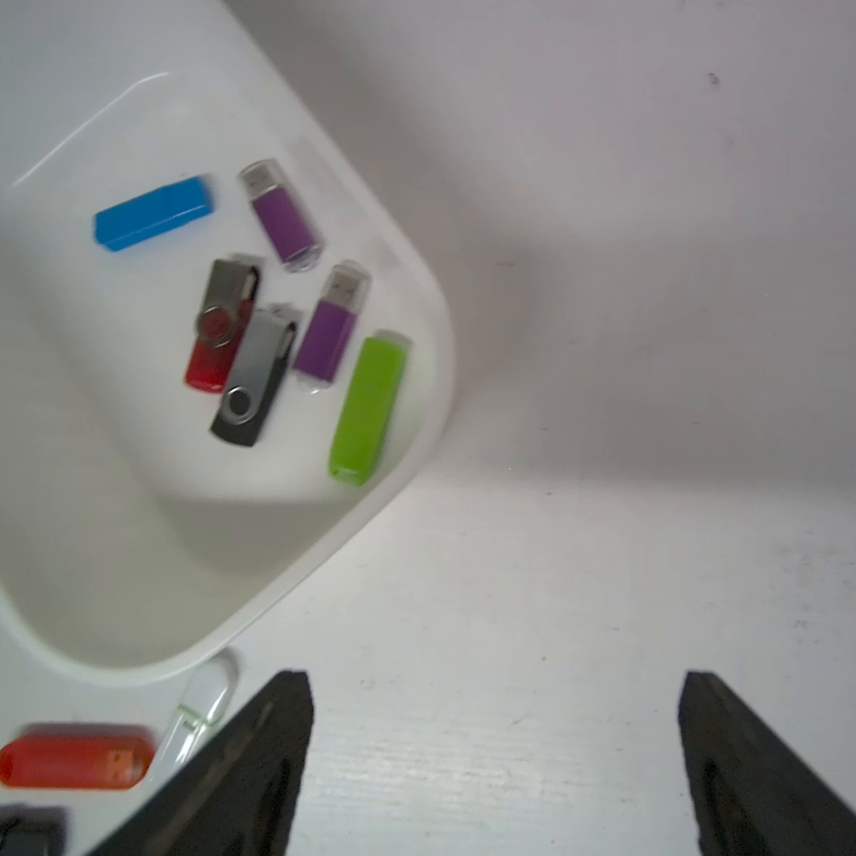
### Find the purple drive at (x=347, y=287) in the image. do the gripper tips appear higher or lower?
lower

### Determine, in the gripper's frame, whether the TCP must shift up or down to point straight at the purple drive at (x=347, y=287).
up

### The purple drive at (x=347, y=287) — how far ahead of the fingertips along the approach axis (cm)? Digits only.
15.2

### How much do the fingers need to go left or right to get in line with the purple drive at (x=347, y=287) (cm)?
6.1 to the left

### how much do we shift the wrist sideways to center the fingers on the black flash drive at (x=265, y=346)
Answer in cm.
9.4 to the left

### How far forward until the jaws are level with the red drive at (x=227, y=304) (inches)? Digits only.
5.6

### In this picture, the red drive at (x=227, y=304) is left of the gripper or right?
left

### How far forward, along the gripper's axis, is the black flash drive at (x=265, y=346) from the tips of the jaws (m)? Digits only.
0.135

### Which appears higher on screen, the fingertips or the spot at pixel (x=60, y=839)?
the fingertips

